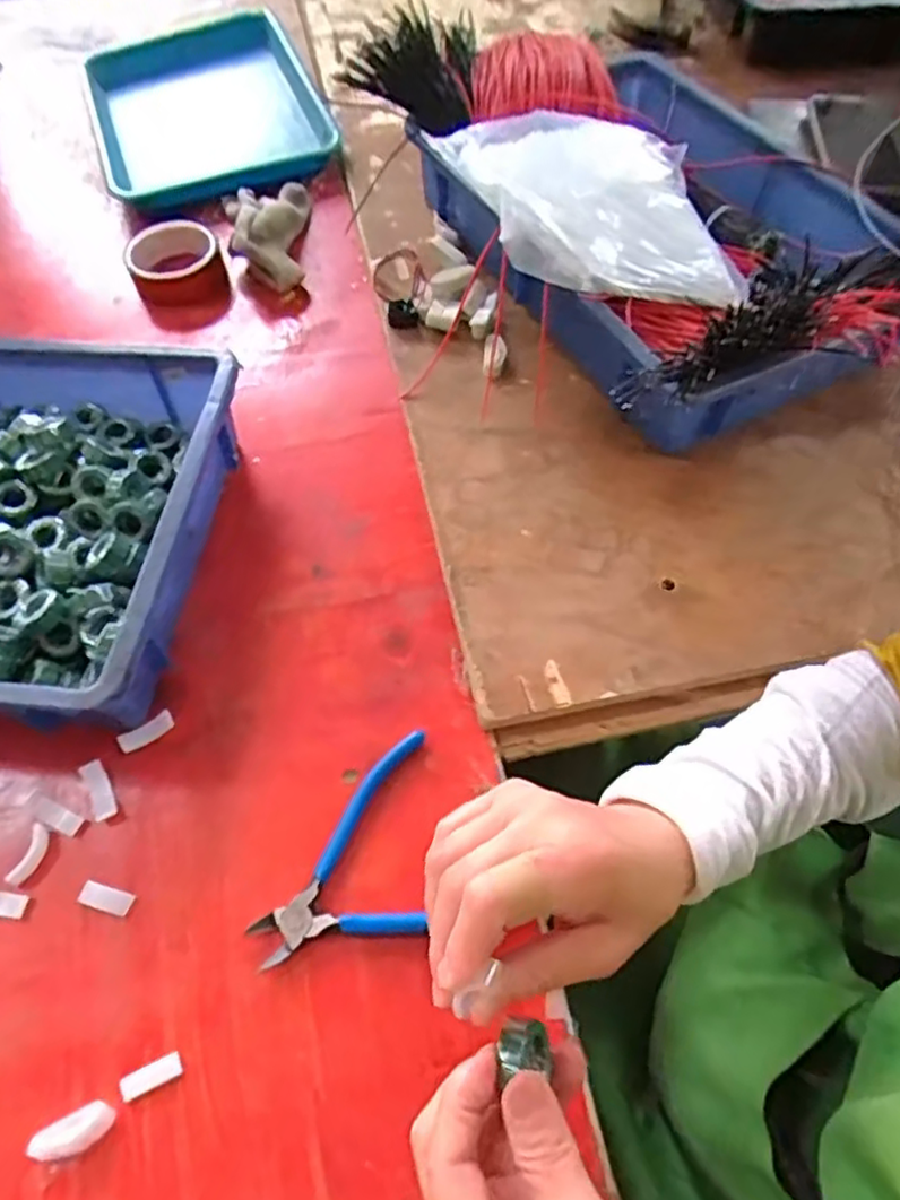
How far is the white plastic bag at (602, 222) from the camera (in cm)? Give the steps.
Opposite edges: (421, 133), (745, 298)
Real size ≈ 29.5 cm
Apparent size = √((745 − 421)² + (298 − 133)²) = 364 px
Focal length ≈ 720 px
Depth = focal length × real size / apparent size = 720 × 29.5 / 364 = 58.4 cm
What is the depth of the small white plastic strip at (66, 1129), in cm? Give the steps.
Opposite edges: (27, 1157), (115, 1110)
Real size ≈ 4.9 cm
Apparent size = √((115 − 27)² + (1157 − 1110)²) = 100 px
Depth = focal length × real size / apparent size = 720 × 4.9 / 100 = 35.3 cm
